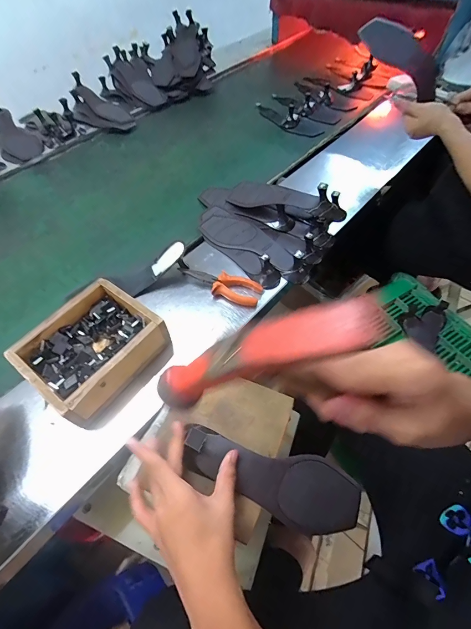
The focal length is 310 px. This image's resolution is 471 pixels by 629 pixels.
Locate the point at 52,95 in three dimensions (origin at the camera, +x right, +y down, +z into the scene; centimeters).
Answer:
(-95.3, -114.1, 161.8)

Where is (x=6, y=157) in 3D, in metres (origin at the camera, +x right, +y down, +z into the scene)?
(-0.619, -0.425, 0.838)

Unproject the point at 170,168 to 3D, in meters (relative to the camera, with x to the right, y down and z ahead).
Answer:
(-0.169, -0.382, 0.811)

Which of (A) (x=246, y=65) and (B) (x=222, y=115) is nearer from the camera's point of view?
(B) (x=222, y=115)

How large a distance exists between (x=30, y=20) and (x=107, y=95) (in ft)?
2.776

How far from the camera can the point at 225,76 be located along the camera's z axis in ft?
3.686

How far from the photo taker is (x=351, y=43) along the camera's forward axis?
1204 mm

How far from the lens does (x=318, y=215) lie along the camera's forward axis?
58.7 centimetres

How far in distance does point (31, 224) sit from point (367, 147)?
2.786 ft

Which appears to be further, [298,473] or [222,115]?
[222,115]

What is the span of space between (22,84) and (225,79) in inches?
44.07

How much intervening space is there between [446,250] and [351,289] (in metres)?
0.605

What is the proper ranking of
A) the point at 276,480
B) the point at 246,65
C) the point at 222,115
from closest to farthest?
1. the point at 276,480
2. the point at 222,115
3. the point at 246,65

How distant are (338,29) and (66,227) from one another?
51.06 inches

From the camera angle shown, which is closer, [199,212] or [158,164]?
[199,212]

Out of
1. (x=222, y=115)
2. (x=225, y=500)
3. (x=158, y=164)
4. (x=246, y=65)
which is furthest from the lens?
(x=246, y=65)

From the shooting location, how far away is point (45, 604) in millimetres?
718

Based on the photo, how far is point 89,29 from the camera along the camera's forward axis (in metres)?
1.583

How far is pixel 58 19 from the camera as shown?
1.472 meters

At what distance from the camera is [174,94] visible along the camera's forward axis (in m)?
0.999

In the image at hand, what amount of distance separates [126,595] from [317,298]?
3.541ft

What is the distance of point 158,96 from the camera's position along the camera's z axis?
38.76 inches

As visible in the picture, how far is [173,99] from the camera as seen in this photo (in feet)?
3.290
